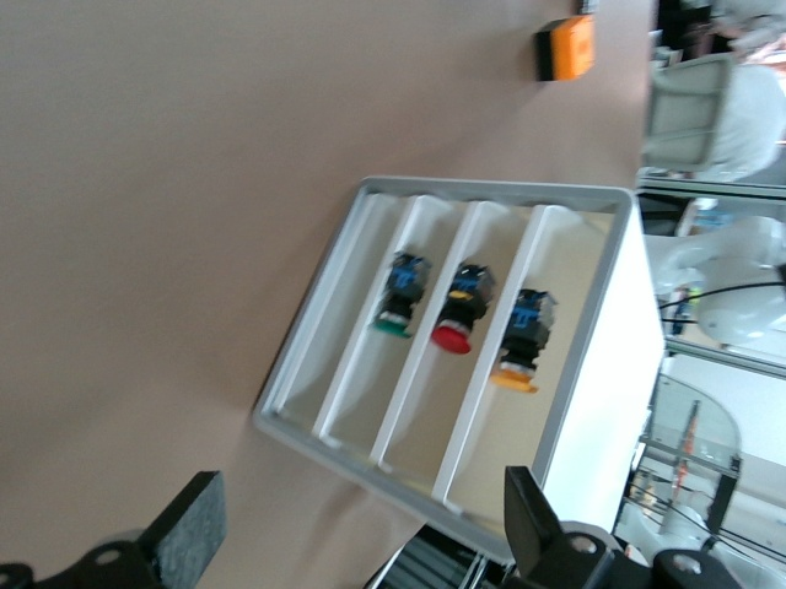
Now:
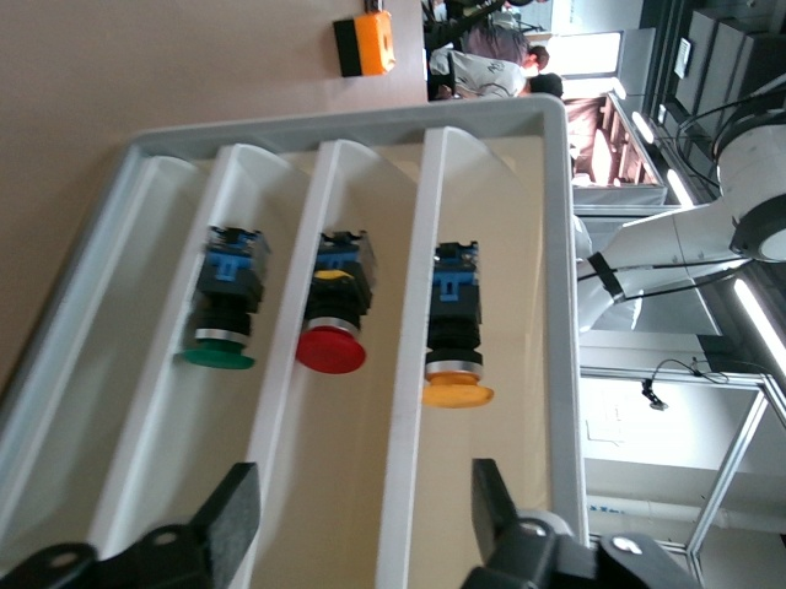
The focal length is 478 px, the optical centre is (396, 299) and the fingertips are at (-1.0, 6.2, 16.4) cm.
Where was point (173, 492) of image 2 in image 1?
[361, 396]
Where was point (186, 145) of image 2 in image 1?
[393, 188]
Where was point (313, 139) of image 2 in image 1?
[469, 197]
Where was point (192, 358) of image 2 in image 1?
[378, 328]
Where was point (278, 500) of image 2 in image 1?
[408, 416]
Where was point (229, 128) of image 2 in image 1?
[419, 182]
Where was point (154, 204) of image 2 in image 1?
[371, 224]
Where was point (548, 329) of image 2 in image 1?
[567, 360]
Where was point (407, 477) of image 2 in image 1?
[467, 425]
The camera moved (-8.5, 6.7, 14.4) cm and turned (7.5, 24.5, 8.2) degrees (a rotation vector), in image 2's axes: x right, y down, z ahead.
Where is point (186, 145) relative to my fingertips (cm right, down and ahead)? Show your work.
In image 1: (393, 188)
Lens distortion: small
With the camera's turn undone = (393, 188) rotated by (-7.5, -24.5, -8.2) degrees = (164, 262)
Shift in y = 262 - 145 = 117 px
Pixels from centre = 262 - 299 = -37 px
Depth = (focal length * move down - pixels from centre * move ahead) / shift = (478 * 6.7 - (-37) * 14.4) / 117 = (3202.6 - (-532.8)) / 117 = 3735.4 / 117 = 31.9 cm
Right of the camera ~ -14.2 cm
Down from the camera ~ -10.4 cm
From the fingertips = (right, down, depth) - fingertips = (-14.2, -10.4, 31.9) - (-1.0, 6.2, 16.4) = (-13.2, -16.6, 15.5) cm
Between the fingers? no
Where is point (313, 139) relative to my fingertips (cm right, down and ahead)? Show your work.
In image 1: (469, 197)
Lens distortion: small
With the camera's turn undone = (469, 197) rotated by (-7.5, -24.5, -8.2) degrees = (250, 265)
Shift in y = 265 - 139 = 126 px
Pixels from centre = 265 - 299 = -34 px
Depth = (focal length * move down - pixels from centre * move ahead) / shift = (478 * 6.7 - (-34) * 14.4) / 126 = (3202.6 - (-489.6)) / 126 = 3692.2 / 126 = 29.3 cm
Right of the camera = (x - centre x) * depth / focal length = (313 - 396) * 29.3 / 478 = -5.1 cm
Down from the camera = (y - centre y) * depth / focal length = (139 - 299) * 29.3 / 478 = -9.8 cm
From the fingertips = (right, down, depth) - fingertips = (-5.1, -9.8, 29.3) - (-1.0, 6.2, 16.4) = (-4.1, -16.0, 12.9) cm
Between the fingers? no
